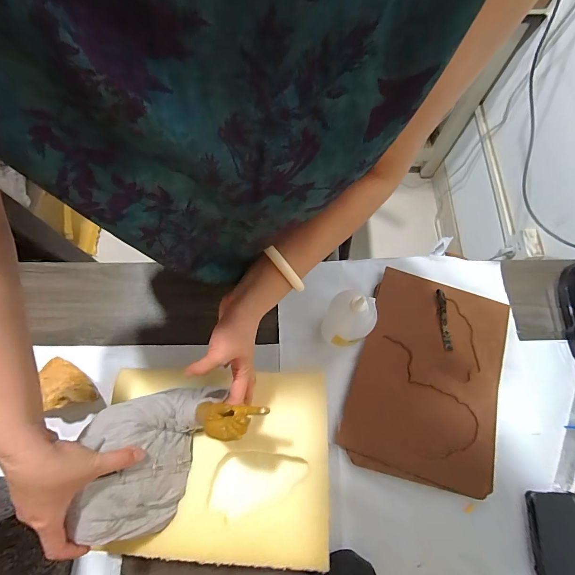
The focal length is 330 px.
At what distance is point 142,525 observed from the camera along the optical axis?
1.328ft

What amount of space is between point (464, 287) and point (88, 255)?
1.379 metres

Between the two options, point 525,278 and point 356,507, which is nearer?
point 356,507

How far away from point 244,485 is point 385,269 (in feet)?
1.438

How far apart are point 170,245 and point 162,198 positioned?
0.057 metres

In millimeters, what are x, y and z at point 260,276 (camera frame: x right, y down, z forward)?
(-33, -13, 392)

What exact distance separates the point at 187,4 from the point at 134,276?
1.924ft

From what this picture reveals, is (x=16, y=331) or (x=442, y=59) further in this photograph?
(x=16, y=331)

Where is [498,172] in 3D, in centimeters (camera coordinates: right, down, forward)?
(67.5, -36.7, 105.1)

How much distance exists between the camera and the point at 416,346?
0.590m

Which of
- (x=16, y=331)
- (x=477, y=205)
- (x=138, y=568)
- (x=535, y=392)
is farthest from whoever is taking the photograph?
(x=477, y=205)

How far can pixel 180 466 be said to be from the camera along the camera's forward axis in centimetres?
45.0

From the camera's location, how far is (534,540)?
510mm

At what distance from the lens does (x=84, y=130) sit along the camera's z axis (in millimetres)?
202

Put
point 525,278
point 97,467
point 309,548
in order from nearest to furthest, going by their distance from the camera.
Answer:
point 97,467 < point 309,548 < point 525,278

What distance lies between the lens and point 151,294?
64.0cm

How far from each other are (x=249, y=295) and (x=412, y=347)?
1.147 feet

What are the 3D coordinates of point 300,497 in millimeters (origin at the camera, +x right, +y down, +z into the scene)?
(18, 293, 459)

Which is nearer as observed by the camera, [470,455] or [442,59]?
[442,59]

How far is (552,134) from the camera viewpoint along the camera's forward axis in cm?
83.8

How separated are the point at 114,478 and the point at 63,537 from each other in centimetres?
6.7

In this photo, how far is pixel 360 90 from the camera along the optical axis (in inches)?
7.85

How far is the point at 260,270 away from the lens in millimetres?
395
